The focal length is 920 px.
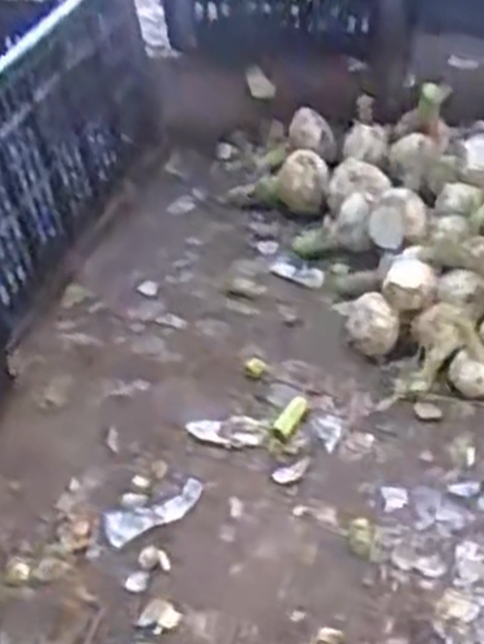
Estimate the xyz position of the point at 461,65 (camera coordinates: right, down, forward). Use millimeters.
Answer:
(286, -325, 1243)

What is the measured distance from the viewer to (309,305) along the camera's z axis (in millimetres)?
970

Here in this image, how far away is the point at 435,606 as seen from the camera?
0.672 m

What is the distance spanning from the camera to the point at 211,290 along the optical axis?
3.277 feet

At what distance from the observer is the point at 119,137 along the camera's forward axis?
116.1 centimetres

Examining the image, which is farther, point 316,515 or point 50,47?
point 50,47

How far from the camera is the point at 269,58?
118.8 cm

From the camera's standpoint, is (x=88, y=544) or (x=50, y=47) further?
(x=50, y=47)

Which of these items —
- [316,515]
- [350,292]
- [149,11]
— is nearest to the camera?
[316,515]

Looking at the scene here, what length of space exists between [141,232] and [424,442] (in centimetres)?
44.8

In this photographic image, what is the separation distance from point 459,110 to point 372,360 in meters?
0.559

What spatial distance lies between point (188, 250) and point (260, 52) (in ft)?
0.920

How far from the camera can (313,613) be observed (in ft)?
2.250

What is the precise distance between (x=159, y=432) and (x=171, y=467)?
0.037 meters

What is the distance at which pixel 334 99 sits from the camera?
3.799 feet

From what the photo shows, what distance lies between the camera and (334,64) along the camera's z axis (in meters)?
1.170

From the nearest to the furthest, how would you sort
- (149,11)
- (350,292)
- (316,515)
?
(316,515) → (350,292) → (149,11)

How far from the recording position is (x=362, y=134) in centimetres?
114.1

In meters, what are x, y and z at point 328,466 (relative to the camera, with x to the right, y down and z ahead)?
(0.074, 0.124, 0.787)

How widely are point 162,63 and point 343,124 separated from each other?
243 mm

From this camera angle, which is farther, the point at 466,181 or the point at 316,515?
the point at 466,181

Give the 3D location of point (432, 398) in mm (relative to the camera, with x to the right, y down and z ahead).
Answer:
(174, 69, 834)

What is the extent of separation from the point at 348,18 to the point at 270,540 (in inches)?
26.63
